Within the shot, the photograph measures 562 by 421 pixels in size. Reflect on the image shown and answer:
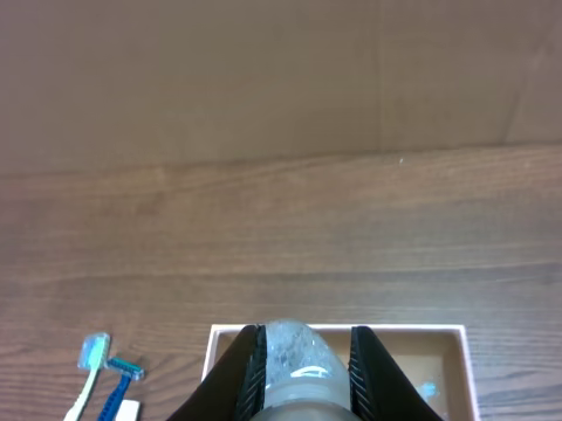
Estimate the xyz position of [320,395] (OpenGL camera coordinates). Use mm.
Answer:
(8, -39, -78)

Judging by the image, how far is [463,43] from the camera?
332 millimetres

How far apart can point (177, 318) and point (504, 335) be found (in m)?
0.332

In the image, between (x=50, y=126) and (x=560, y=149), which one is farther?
(x=50, y=126)

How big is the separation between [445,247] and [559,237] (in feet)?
0.369

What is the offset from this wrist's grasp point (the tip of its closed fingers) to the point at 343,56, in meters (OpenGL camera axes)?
(0.054, 0.182, -0.265)

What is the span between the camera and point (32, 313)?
47.8 centimetres

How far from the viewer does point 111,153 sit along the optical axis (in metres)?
0.546

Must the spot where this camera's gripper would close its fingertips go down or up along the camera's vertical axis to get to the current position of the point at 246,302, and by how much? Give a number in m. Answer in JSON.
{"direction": "down", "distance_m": 0.065}

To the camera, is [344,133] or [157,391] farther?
[344,133]

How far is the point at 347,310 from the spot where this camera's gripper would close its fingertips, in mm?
303

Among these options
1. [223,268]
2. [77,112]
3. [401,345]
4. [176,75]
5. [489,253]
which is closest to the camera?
[401,345]

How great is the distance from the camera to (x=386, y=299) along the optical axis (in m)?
0.379

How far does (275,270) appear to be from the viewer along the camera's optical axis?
0.427 meters

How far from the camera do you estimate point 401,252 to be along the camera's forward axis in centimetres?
40.2

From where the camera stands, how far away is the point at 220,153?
515mm

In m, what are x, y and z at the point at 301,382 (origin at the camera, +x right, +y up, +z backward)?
(0.004, -0.037, -0.080)

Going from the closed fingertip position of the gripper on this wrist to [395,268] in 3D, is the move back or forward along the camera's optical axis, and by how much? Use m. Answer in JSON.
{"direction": "forward", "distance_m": 0.299}

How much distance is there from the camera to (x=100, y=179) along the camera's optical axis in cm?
57.5

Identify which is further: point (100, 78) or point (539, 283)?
point (100, 78)

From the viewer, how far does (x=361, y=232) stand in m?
0.425

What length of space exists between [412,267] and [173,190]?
327 mm

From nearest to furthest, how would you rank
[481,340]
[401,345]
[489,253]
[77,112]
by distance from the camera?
[401,345], [481,340], [489,253], [77,112]

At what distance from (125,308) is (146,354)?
66mm

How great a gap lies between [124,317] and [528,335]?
41.9 cm

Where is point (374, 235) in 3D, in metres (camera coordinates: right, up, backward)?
(0.105, -0.028, -0.419)

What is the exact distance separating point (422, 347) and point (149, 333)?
286 millimetres
